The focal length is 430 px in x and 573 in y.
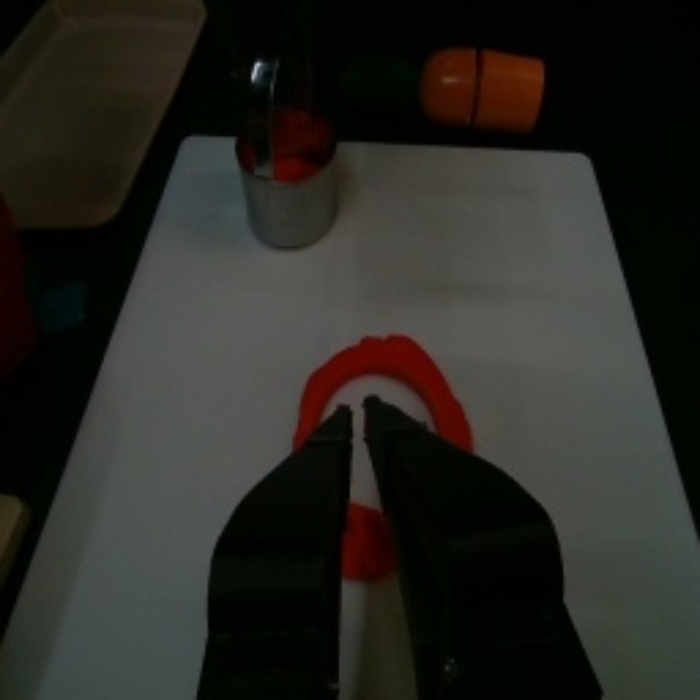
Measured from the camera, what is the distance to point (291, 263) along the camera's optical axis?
22.5 cm

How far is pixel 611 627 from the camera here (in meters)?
0.146

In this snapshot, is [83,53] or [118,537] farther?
[83,53]

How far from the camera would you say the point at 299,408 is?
0.184m

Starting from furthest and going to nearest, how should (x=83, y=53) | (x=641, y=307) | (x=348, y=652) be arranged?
(x=83, y=53) → (x=641, y=307) → (x=348, y=652)

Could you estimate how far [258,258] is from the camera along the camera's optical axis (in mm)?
228

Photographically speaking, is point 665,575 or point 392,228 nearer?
point 665,575

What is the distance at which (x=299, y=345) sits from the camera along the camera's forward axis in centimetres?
20.2

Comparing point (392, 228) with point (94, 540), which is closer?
point (94, 540)

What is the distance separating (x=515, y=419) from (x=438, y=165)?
13.0 centimetres

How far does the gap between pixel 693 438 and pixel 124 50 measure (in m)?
0.416

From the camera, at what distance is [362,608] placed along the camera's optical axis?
0.497ft

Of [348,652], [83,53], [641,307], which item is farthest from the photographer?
[83,53]

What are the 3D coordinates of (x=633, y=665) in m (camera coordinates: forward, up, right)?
(0.141, -0.079, 0.094)

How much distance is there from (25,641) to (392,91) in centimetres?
28.9

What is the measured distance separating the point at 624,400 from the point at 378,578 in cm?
12.2

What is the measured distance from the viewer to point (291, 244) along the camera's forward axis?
0.227m

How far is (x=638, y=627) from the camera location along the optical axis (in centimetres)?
14.6

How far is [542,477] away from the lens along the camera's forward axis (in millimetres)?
171

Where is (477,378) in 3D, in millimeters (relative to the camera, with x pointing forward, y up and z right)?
(191, -9, 57)

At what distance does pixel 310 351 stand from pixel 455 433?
7.1 centimetres

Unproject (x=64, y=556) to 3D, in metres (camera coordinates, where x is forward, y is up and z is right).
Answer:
(0.163, -0.059, -0.110)

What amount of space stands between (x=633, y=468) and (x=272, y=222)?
0.601ft
